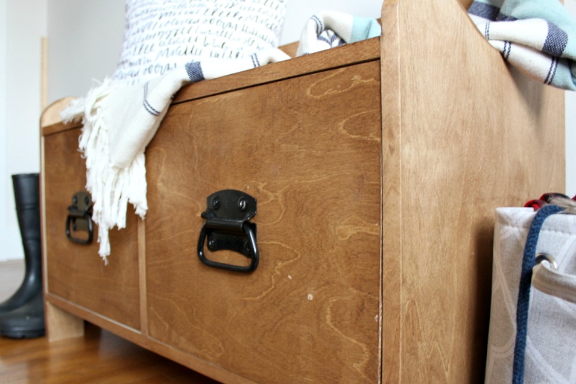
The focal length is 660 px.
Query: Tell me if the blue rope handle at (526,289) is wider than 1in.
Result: no
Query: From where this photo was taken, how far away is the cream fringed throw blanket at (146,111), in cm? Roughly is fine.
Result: 110cm
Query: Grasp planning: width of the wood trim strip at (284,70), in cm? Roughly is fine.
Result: 2cm
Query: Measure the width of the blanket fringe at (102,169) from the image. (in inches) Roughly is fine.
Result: 4in
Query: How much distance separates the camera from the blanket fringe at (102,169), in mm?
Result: 1205mm
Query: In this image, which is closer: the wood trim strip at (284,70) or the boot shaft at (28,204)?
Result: the wood trim strip
